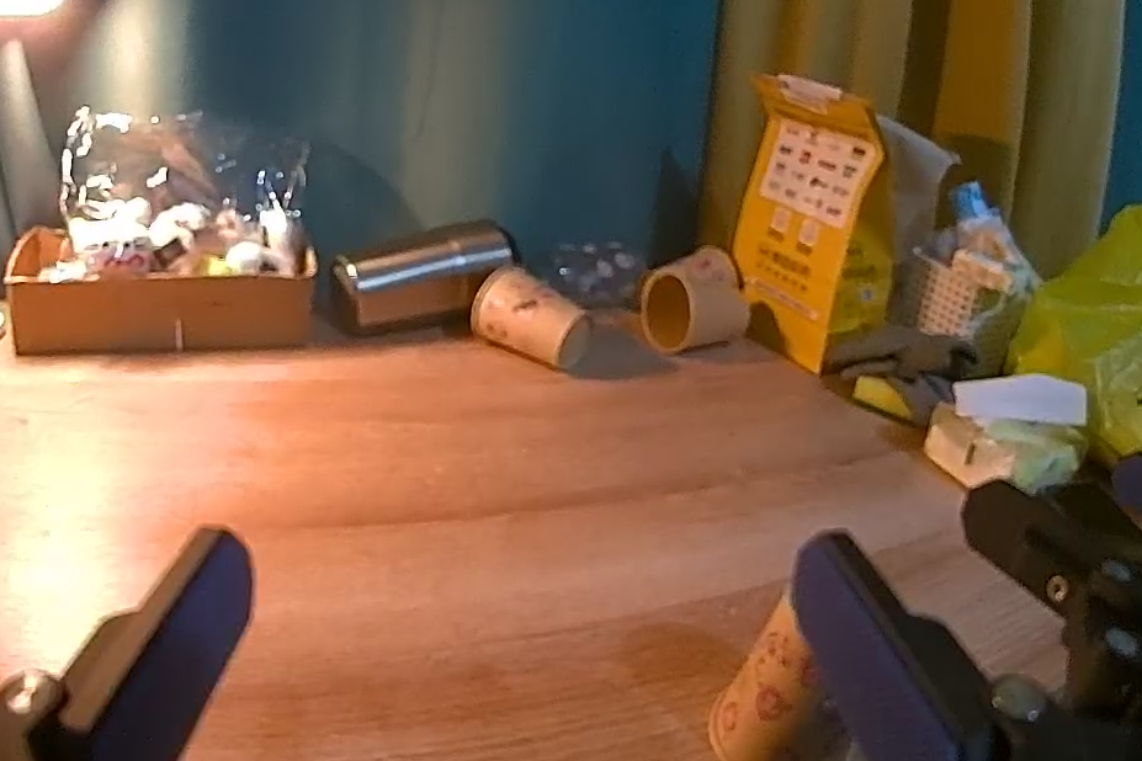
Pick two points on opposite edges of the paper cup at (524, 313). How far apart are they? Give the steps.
Real size ≈ 10.0 cm
Endpoints: (478, 291), (587, 345)
Size in the image = √((587 - 478)² + (345 - 291)²) = 122 px
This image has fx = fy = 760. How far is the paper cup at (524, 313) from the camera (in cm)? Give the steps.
Distance from the camera = focal length · real size / size in the image = 760 · 10.0 / 122 = 62.3 cm
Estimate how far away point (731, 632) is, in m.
0.360
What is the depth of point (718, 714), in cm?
29.6
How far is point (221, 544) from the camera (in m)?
0.106
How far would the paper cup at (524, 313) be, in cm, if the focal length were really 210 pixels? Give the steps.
Distance from the camera = focal length · real size / size in the image = 210 · 10.0 / 122 = 17.2 cm
